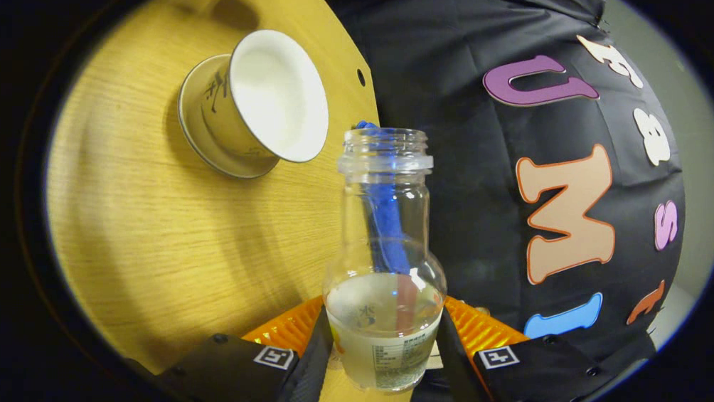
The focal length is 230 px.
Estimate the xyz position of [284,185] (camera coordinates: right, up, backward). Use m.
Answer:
(-0.073, 0.017, -0.217)

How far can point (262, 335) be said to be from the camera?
8.8 cm

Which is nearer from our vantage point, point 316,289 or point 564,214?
point 316,289

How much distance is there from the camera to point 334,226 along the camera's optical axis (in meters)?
0.292

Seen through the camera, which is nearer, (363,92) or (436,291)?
(436,291)

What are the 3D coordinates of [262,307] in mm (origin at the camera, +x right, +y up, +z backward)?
(-76, -92, -148)

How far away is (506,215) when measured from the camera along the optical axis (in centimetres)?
45.3

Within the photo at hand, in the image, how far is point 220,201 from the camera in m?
0.141

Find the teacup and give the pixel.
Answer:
[267, 106]

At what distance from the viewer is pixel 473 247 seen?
1.581ft

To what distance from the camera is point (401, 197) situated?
90 mm

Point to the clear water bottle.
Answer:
(385,270)

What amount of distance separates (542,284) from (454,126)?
0.527 metres

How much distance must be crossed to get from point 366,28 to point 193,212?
974mm

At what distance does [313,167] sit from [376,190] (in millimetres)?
201

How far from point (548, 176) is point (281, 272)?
0.591 metres

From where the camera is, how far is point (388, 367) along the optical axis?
3.61 inches

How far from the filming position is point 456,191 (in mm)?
517

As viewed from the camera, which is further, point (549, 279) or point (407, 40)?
point (407, 40)
